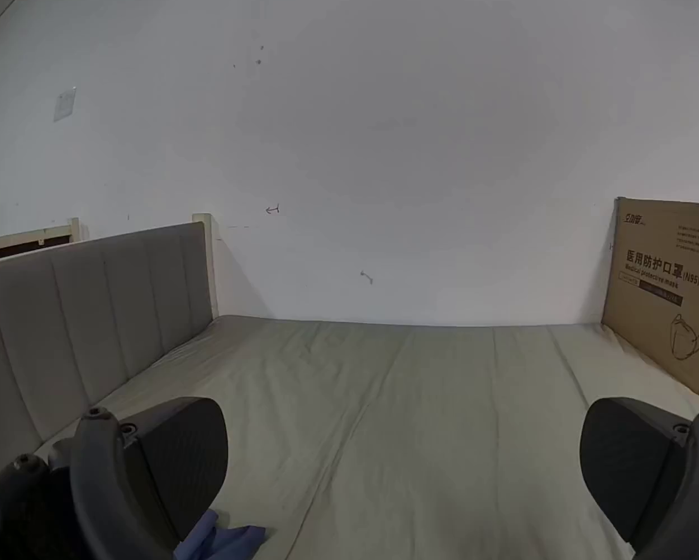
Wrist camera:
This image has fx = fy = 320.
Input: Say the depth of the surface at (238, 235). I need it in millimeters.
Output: It's about 1133 mm away.
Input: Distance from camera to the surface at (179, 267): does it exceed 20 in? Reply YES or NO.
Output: YES
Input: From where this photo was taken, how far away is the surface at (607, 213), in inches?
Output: The camera is 34.9 in from the surface at (607, 213).
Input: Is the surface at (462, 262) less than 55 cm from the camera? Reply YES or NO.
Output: NO
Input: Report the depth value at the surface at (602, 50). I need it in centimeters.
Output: Maybe 70.5 cm.
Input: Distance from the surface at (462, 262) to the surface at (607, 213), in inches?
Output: About 23.7 in, straight-line.
